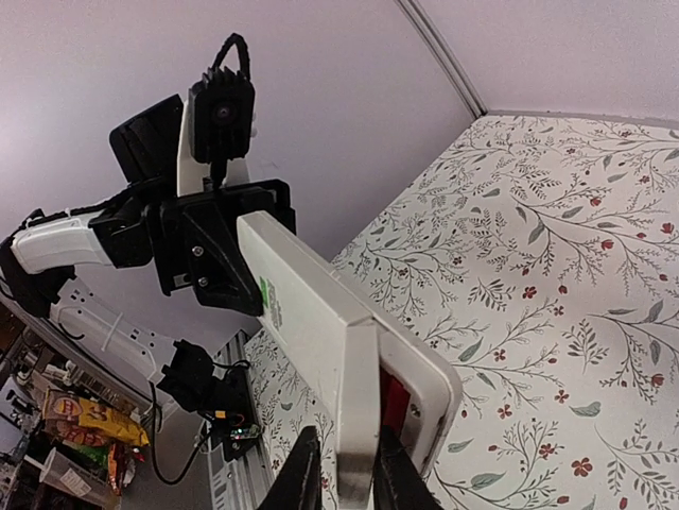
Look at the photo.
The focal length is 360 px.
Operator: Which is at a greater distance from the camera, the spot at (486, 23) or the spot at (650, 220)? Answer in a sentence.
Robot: That would be the spot at (486, 23).
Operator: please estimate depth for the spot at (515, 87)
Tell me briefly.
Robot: 61.0cm from the camera.
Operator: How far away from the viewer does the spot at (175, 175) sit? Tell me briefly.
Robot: Roughly 26.2cm from the viewpoint.
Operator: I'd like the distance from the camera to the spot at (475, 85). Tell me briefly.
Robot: Estimated at 70.3cm.
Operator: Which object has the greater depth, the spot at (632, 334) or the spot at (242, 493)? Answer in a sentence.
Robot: The spot at (242, 493) is further.
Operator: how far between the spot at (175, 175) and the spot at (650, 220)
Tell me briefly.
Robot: ~46.9cm
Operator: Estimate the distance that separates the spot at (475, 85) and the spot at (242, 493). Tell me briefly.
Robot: Straight line: 87.0cm.
